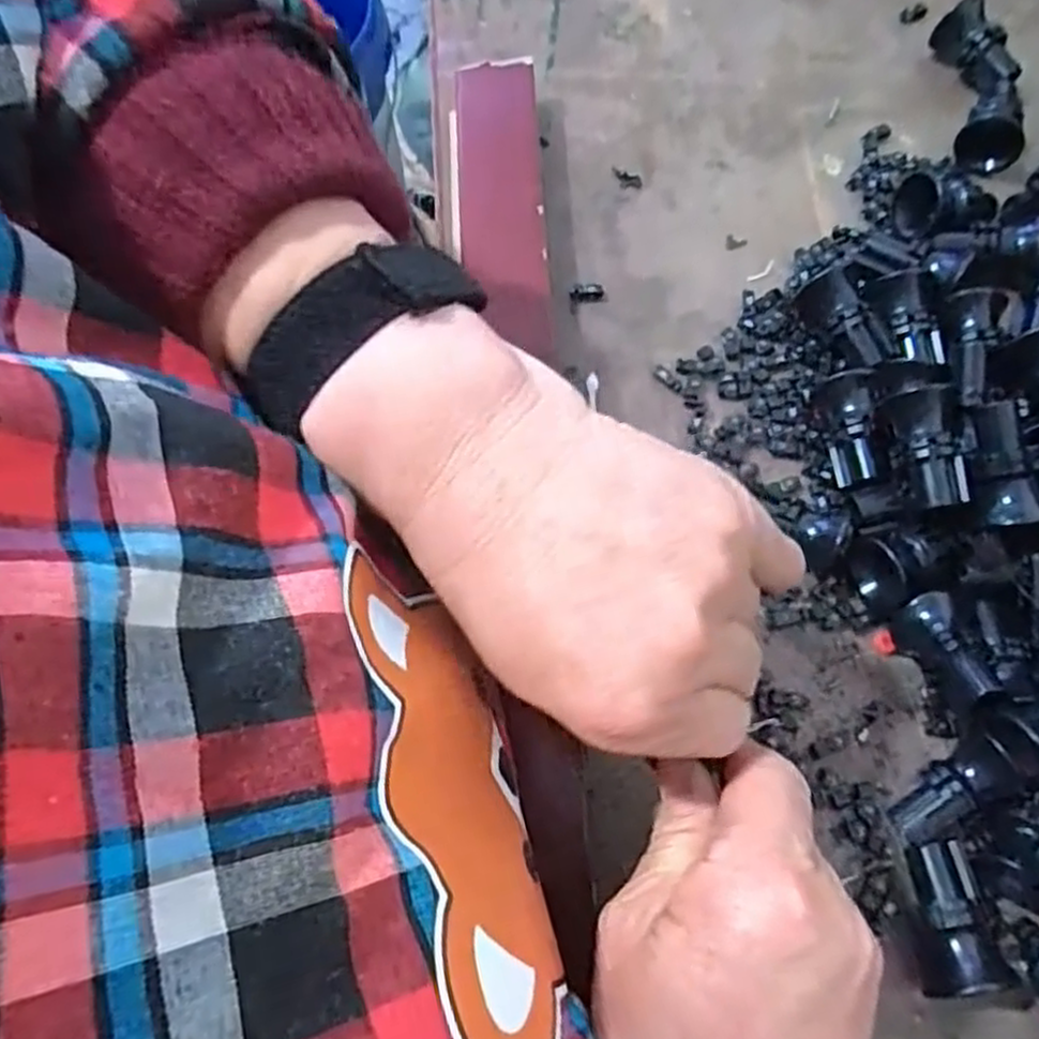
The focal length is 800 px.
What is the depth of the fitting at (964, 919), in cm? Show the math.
Edges: (936, 841), (975, 998)
Physical size ~ 5.4 cm
Size in pixels = sqrt((975 - 936)**2 + (998 - 841)**2) = 162 px
Distance from the camera = focal length * physical size / size in pixels = 800 * 5.4 / 162 = 26.7 cm
